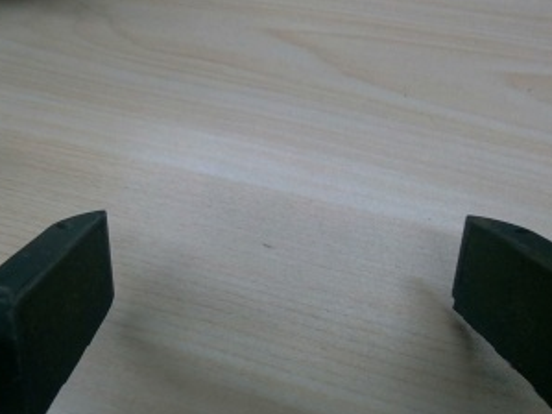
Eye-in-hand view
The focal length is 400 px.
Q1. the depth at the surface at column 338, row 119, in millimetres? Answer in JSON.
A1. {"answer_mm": 93}

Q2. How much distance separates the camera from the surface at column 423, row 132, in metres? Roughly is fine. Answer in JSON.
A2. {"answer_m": 0.09}

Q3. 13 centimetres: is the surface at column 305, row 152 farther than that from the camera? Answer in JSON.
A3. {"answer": false}

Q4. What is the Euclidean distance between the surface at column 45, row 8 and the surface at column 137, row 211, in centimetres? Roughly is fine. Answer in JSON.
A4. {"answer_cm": 8}

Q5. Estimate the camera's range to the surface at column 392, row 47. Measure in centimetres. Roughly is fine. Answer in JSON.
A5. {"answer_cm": 11}

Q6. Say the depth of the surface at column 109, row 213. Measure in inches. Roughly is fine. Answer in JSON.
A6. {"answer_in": 3}

